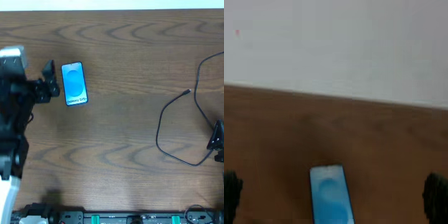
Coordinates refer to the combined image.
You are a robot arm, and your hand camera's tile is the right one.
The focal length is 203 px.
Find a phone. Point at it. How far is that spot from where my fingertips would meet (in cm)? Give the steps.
Where the fingertips would meet: pixel (331, 183), depth ≈ 9.5 cm
Phone: pixel (331, 200), depth ≈ 39.2 cm
Ahead = object depth - fingertip depth = 39.2 - 9.5 = 29.7 cm
Right of the fingertips ≈ -0.4 cm
Down from the fingertips ≈ 13.9 cm
Total distance = √(ahead² + right² + down²) = √(29.7² + (-0.4)² + 13.9²) = 32.8 cm
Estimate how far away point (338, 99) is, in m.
0.606
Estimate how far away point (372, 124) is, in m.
0.560
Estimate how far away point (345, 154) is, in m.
0.482
